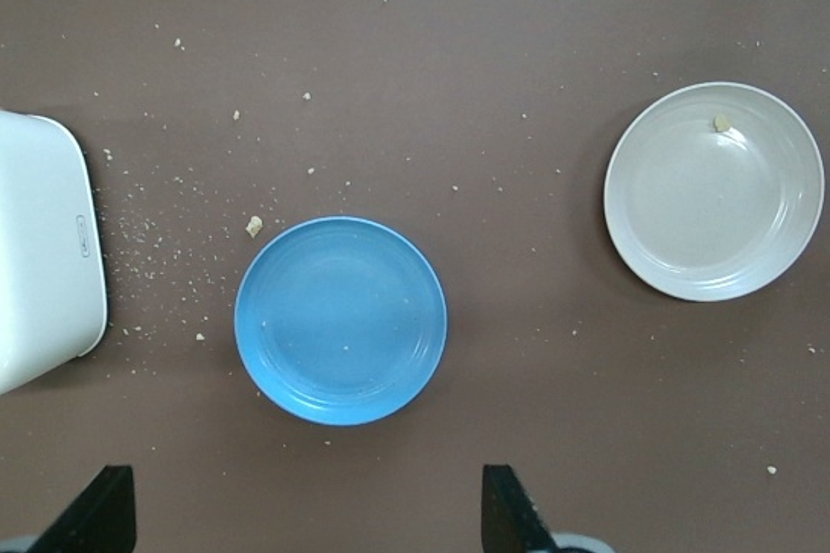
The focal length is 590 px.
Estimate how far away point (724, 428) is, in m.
0.574
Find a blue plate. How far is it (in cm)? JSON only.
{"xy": [340, 310], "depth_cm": 56.6}
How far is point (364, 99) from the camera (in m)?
0.549
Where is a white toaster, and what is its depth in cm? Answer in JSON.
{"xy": [9, 172], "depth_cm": 42.9}
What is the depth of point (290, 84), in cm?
54.9
